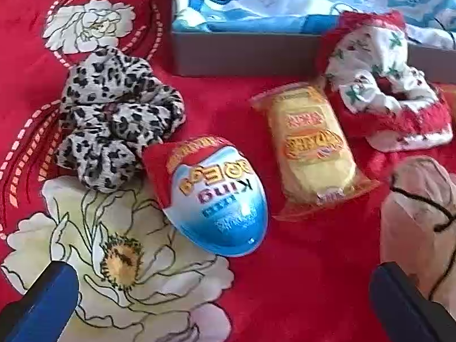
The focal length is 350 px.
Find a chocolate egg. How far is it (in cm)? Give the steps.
Position in the image: (215, 197)
Opposite edges: (188, 140), (238, 257)
Size in the image = √((238 − 188)² + (257 − 140)²) = 127 px
True size ≈ 6.1 cm
Depth = focal length × true size ÷ size in the image = 350 × 6.1 ÷ 127 = 16.8 cm
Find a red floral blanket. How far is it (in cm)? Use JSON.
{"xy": [289, 312], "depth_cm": 14.8}
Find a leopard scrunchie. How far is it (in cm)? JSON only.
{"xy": [114, 120], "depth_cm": 19.2}
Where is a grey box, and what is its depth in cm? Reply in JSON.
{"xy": [232, 53], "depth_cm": 24.8}
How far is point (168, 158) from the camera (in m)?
0.171
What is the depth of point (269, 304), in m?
0.150
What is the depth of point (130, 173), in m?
0.190
